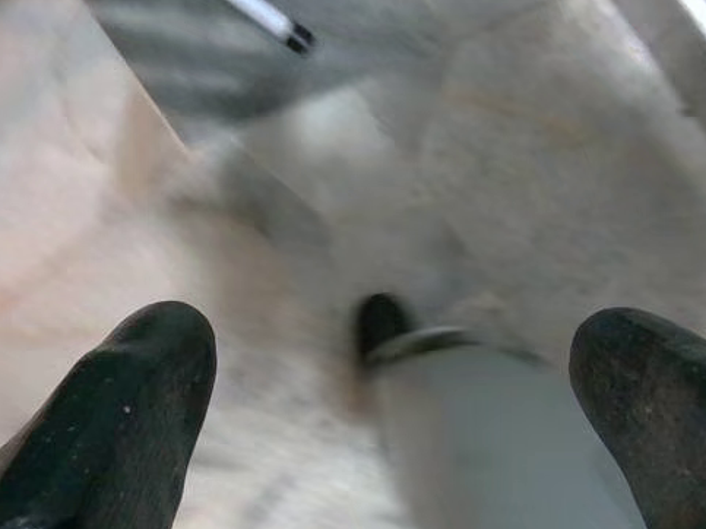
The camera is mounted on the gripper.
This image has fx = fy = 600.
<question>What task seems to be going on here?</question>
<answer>The gripper may be moving towards or handling the pale object between its fingers, but the exact task isn't clear.</answer>
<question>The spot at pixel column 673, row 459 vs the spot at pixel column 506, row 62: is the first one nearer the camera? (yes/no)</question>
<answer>Yes</answer>
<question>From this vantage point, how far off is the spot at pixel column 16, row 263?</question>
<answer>I'd say 64.1 centimeters.</answer>
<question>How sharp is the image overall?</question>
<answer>Mostly blurry, with sharper gripper fingers</answer>
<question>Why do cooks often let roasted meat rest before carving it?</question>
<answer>Resting helps the meat hold on to more of its juices when it is cut.</answer>
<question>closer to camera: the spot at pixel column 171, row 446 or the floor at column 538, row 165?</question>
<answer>It looks like the spot at pixel column 171, row 446 is nearer.</answer>
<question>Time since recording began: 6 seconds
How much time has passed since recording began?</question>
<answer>6 seconds have passed since recording began.</answer>
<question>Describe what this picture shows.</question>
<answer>Two dark gripper fingers reach in from the bottom corners over a blurry, pale marbled surface, with a whitish rounded object between them and a white stick-like item with a black tip near the top.</answer>
